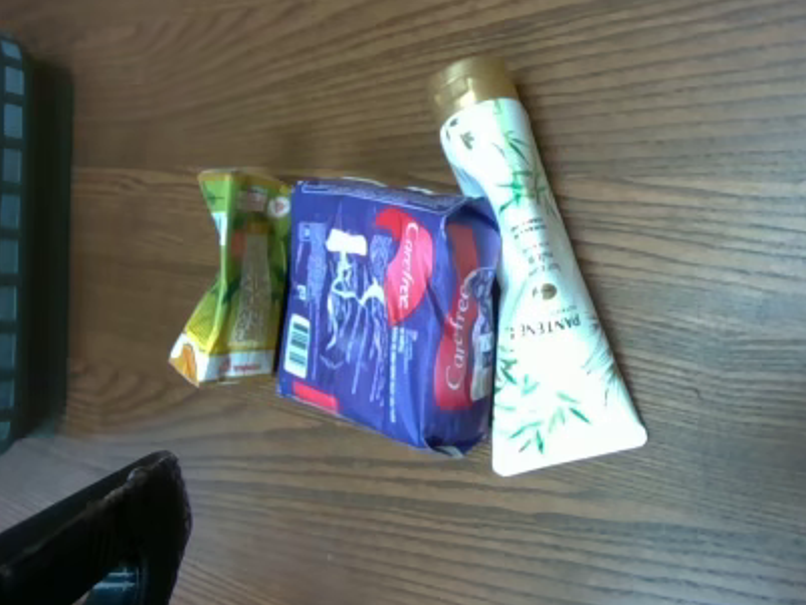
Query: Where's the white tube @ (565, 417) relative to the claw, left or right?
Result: right
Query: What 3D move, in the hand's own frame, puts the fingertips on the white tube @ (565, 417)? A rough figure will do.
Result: right: 3cm; down: 13cm; forward: 18cm
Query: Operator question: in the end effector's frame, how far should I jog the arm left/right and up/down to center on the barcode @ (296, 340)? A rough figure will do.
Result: left: 11cm; down: 12cm
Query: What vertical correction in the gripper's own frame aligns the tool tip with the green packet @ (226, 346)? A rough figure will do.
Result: down: 15cm
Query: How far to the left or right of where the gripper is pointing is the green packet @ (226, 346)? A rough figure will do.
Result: left: 17cm
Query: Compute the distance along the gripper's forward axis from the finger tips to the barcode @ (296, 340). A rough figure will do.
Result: about 23cm
